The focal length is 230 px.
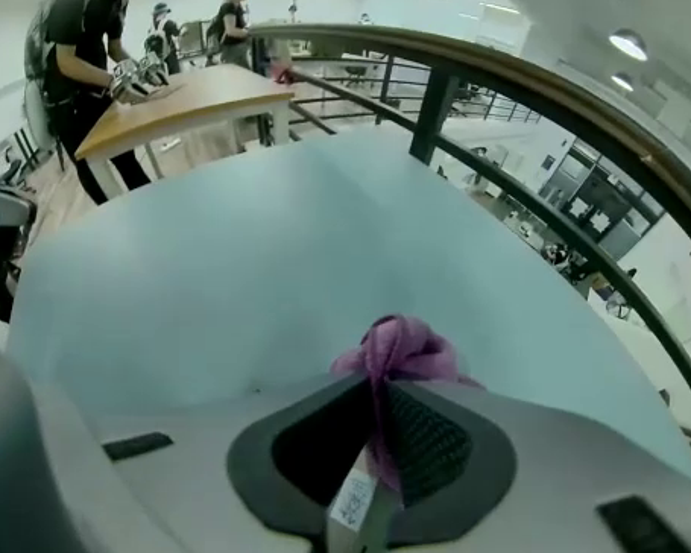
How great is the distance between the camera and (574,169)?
11.729 feet

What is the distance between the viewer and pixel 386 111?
0.57 m

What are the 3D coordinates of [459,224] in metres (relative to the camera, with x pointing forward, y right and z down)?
(0.340, 0.187, -0.085)

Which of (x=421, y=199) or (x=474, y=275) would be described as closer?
(x=474, y=275)

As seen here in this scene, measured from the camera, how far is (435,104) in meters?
0.43

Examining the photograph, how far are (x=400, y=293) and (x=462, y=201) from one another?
25.2cm

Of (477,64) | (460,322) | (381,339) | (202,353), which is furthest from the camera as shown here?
(477,64)

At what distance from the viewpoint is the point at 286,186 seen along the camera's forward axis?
357mm

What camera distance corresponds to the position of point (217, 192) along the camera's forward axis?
33.6cm

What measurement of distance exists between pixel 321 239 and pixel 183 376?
0.710ft

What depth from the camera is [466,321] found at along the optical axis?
24.4 centimetres

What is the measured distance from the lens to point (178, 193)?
32.7 cm

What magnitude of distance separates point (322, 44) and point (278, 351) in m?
2.50

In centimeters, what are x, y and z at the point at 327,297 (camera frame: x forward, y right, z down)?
(25.0, -2.0, 2.2)

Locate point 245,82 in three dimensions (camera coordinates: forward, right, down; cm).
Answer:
(83.1, -50.2, -89.0)

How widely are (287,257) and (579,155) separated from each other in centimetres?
692.9

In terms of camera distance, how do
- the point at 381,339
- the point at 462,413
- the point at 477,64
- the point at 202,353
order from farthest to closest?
1. the point at 477,64
2. the point at 202,353
3. the point at 381,339
4. the point at 462,413

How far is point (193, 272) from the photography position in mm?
251

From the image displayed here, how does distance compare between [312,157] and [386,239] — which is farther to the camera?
[312,157]

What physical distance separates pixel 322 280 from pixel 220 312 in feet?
0.38

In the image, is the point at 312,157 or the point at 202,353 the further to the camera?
the point at 312,157

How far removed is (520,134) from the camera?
3392mm

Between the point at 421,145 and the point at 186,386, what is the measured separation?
66.5 cm
